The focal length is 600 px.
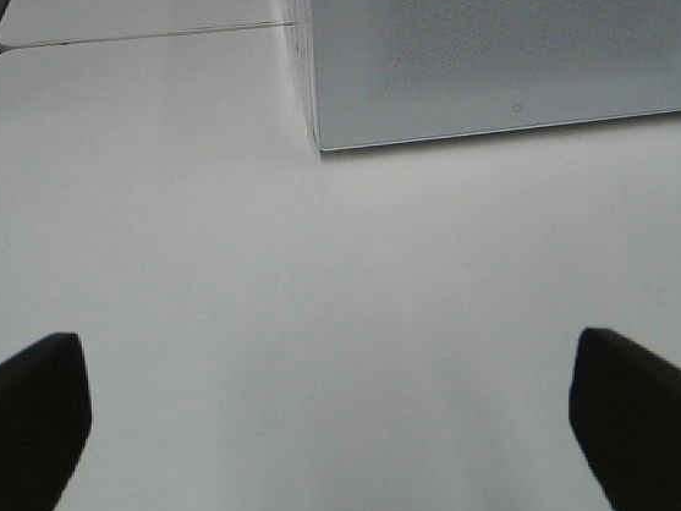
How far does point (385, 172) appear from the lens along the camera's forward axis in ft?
1.694

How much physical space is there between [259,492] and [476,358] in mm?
158

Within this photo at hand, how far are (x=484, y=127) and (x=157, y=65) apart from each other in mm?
363

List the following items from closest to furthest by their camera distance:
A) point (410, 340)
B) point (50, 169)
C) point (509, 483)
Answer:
point (509, 483), point (410, 340), point (50, 169)

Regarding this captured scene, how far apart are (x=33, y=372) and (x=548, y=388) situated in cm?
34.5

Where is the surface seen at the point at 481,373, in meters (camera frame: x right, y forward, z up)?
(0.090, 0.397, -0.075)

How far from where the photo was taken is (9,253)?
19.10 inches

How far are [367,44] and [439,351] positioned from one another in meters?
0.225

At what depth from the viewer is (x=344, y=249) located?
0.468 meters

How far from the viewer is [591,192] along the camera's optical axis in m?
0.489

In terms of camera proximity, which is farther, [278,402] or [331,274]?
[331,274]

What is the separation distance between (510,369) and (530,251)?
0.100m

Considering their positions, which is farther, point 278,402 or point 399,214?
point 399,214

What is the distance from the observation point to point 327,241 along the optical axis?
18.71 inches

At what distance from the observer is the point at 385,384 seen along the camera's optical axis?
1.296ft

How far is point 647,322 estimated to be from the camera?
41.3 centimetres

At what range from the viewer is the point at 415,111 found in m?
0.497

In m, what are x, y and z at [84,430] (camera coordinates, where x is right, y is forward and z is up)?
(-0.050, 0.121, -0.034)

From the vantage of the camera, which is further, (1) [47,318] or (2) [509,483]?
(1) [47,318]

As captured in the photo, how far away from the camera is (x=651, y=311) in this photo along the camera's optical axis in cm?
41.8

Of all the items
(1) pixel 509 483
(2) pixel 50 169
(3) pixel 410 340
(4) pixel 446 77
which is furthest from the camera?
(2) pixel 50 169

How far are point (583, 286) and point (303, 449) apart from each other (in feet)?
0.734

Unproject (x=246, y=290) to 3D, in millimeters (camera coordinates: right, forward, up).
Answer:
(-70, 448, -26)
